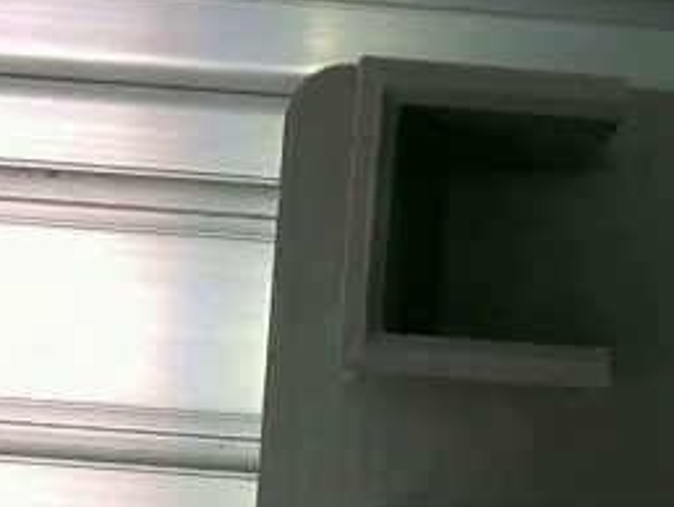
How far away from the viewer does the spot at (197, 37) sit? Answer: 181 millimetres
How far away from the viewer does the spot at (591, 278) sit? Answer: 164 millimetres
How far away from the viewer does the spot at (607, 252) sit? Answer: 164 millimetres
